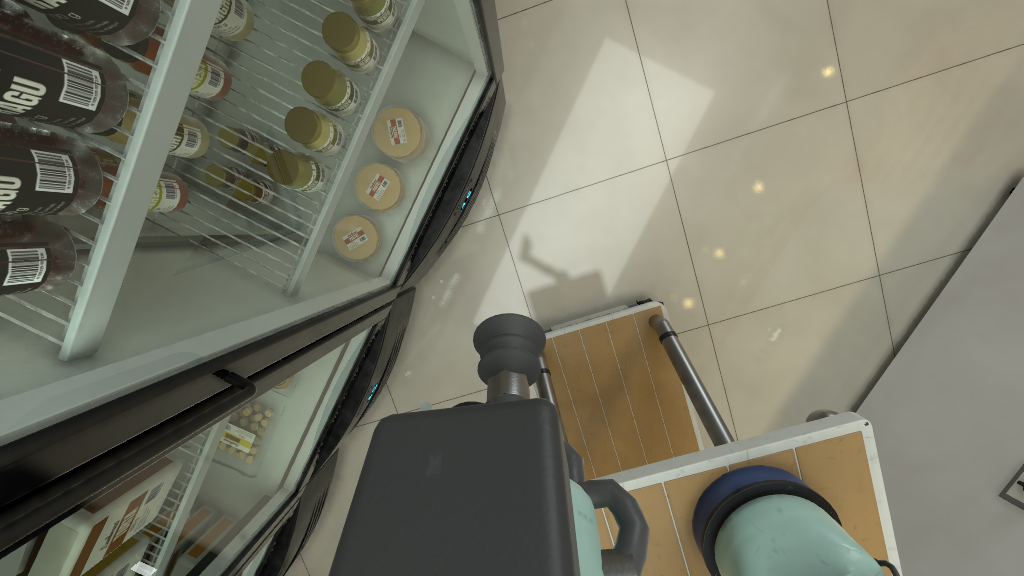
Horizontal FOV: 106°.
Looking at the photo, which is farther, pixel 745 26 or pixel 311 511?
pixel 311 511

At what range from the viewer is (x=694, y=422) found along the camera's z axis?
138.8 cm

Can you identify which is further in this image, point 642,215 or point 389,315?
point 642,215

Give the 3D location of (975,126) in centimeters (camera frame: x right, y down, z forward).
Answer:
(158.4, -55.2, 134.0)

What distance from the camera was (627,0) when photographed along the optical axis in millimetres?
1321

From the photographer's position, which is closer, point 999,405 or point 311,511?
point 999,405

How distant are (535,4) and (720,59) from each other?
2.158ft

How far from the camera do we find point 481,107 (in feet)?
3.38

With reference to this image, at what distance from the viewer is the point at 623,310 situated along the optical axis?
4.417 feet

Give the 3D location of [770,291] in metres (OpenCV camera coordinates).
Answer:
(0.954, 0.013, 1.448)

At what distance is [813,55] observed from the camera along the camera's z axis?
4.349 feet

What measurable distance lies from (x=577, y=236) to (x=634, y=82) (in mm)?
560

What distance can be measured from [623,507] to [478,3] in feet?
2.65

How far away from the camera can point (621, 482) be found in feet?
1.76

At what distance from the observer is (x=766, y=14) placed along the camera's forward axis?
131.2 cm

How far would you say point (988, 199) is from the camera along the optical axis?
4.506 feet

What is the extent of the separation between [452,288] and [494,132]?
577 mm

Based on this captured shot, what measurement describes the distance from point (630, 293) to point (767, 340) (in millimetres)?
547

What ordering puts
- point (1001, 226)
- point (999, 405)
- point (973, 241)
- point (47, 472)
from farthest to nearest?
point (973, 241), point (1001, 226), point (999, 405), point (47, 472)

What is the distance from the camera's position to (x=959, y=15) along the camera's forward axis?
129.2 cm

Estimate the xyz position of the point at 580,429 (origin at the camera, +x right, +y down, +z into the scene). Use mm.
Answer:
(246, 507, 1406)

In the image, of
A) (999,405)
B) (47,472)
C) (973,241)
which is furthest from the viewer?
(973,241)

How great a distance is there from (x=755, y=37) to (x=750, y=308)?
3.065 feet
